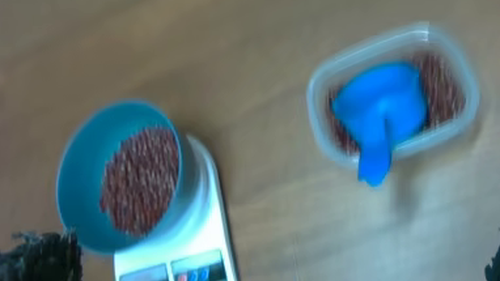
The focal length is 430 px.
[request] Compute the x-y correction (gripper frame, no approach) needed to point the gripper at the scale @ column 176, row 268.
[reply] Left: 0.134 m, down: 0.309 m.
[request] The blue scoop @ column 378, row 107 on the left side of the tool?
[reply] No.
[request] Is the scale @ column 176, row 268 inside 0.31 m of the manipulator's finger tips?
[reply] No.
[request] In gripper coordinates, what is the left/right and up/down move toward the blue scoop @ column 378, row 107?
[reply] Right: 0.084 m, down: 0.106 m.
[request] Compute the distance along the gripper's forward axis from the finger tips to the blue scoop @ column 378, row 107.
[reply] 0.301 m.
